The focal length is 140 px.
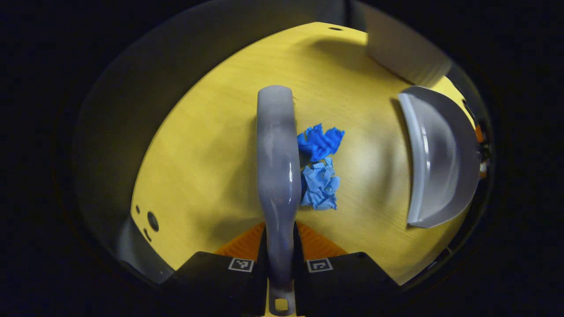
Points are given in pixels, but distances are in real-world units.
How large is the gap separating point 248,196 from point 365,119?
7.02 inches

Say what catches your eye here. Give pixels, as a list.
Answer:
- grey broom (275, 167)
- grey dustpan (436, 158)
- yellow desktop (207, 154)
- bin (401, 48)

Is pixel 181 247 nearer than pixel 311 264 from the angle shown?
No

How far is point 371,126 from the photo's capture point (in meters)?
0.15

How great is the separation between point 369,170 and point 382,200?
4.7cm

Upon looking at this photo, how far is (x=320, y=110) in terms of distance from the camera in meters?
0.16

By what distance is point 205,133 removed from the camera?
0.17m

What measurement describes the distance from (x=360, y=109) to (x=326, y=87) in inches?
2.28

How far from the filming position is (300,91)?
16.5 cm

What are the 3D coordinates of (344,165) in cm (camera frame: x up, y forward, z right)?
(-0.6, 14.4, 7.1)

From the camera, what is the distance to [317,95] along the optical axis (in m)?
0.16

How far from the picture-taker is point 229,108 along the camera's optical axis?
0.18m

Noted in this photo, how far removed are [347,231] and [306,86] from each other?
0.703ft

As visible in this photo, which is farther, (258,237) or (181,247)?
(181,247)

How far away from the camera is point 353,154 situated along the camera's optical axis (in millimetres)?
145

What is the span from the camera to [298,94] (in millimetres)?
165

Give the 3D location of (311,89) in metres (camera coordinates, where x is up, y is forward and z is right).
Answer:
(0.109, 0.164, 0.041)

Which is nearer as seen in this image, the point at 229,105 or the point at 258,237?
the point at 258,237
